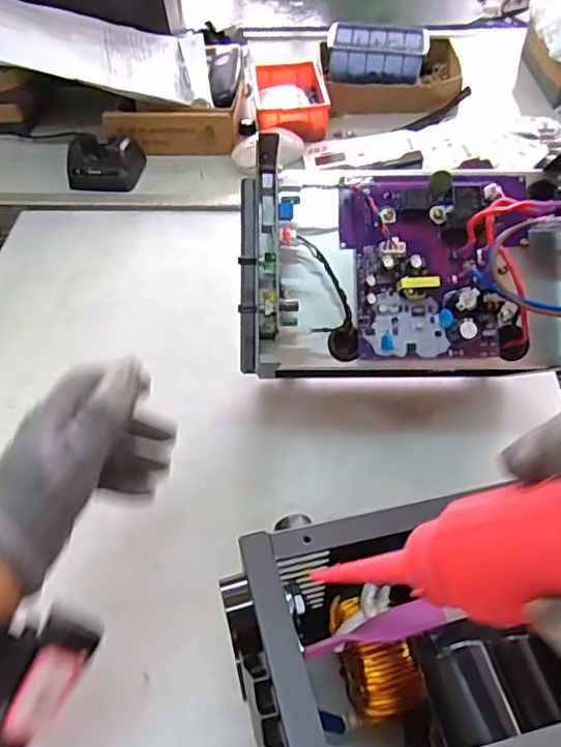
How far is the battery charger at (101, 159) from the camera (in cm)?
74.7
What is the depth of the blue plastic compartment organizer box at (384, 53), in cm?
88.6
